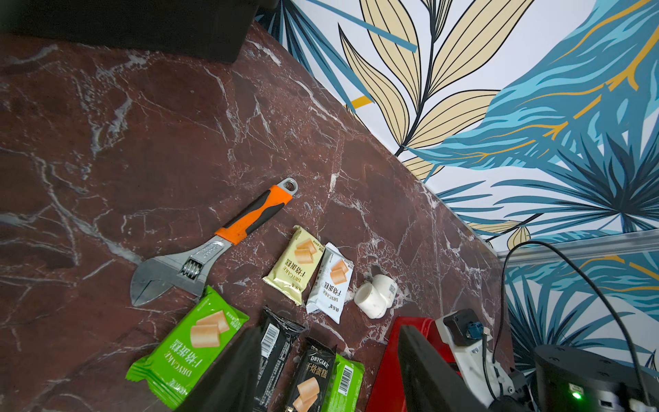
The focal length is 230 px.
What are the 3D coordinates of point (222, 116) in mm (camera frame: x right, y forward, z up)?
(-134, 292, 105)

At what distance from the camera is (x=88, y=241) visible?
0.624 feet

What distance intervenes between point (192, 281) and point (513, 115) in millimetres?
548

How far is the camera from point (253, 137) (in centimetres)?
31.1

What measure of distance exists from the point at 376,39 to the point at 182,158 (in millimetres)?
334

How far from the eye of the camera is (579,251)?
0.623 m

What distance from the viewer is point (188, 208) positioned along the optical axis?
241 millimetres

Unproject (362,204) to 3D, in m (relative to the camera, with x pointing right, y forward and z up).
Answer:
(0.060, 0.404, 0.000)

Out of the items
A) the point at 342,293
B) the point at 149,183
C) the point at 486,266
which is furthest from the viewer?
the point at 486,266

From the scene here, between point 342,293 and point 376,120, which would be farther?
point 376,120

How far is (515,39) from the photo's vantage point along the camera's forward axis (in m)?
0.332

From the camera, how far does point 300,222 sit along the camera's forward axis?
0.319 m

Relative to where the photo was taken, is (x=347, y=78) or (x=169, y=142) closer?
(x=169, y=142)

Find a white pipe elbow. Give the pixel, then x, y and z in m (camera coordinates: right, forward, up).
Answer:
(374, 296), at (0.064, 0.318, -0.118)

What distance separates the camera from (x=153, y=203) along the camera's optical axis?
22.4 cm

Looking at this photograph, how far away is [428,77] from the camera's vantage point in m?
0.399

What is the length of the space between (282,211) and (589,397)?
0.316 meters

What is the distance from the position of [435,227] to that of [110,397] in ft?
1.804

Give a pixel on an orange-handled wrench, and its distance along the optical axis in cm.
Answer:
[213,246], 23.5 cm
